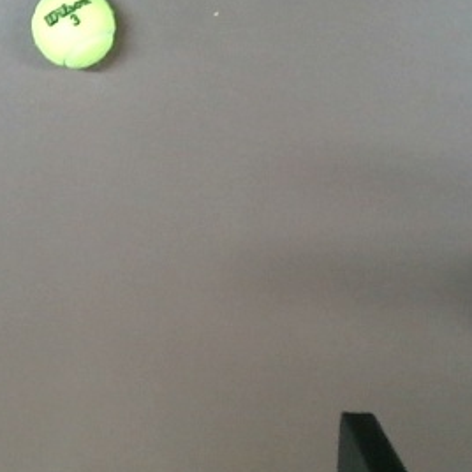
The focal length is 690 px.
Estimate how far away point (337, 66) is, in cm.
61.1
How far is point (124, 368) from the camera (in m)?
0.67
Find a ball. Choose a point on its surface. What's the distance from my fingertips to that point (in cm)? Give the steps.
Where the fingertips would meet: at (138, 450), depth: about 16.4 cm
Ball: at (73, 22), depth: about 54.6 cm
Ahead = object depth - fingertip depth = 54.6 - 16.4 = 38.2 cm
Right of the fingertips: about -7.7 cm
Down from the fingertips: about -19.9 cm
Total distance = sqrt(ahead^2 + right^2 + down^2) = sqrt(38.2^2 + (-7.7)^2 + (-19.9)^2) = 43.8 cm
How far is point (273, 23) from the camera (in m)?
0.60
